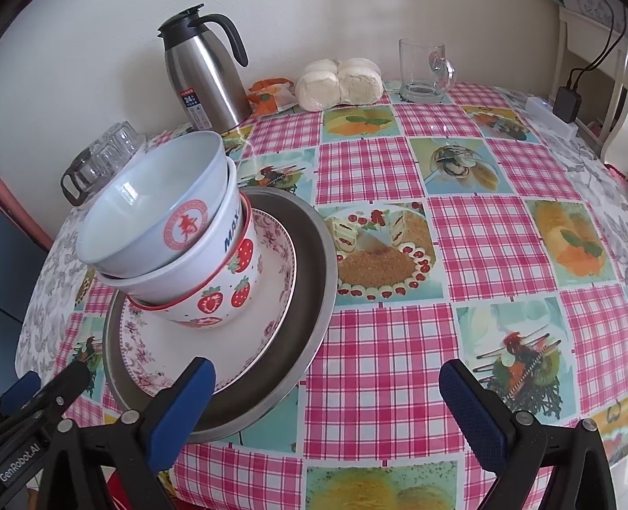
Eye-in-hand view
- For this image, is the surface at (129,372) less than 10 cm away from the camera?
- No.
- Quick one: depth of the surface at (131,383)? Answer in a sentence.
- Its depth is about 16.0 cm.
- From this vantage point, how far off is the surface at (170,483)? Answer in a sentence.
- It's roughly 15.6 cm from the lens.
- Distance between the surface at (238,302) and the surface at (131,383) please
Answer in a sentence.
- The distance is about 11.5 cm.
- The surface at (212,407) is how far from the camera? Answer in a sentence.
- The camera is 13.8 cm from the surface at (212,407).
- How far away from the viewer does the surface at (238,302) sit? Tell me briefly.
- Estimated at 18.1 cm.
